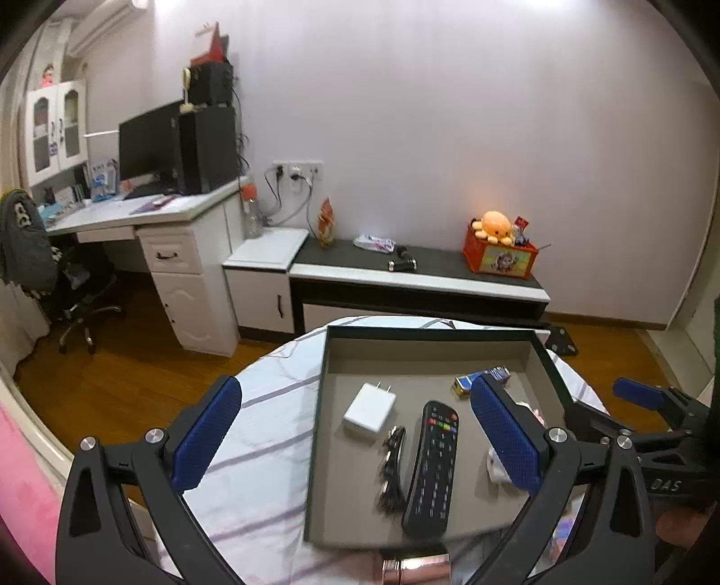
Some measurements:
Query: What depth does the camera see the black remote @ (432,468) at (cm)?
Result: 21.3 centimeters
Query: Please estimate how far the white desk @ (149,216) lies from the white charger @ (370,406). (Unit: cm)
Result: 104.0 centimeters
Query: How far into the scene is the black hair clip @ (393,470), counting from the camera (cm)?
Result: 21.5 centimeters
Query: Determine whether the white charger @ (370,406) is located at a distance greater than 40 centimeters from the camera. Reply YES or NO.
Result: NO
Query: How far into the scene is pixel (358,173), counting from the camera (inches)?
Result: 47.6 inches
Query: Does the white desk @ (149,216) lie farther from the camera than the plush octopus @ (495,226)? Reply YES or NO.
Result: NO
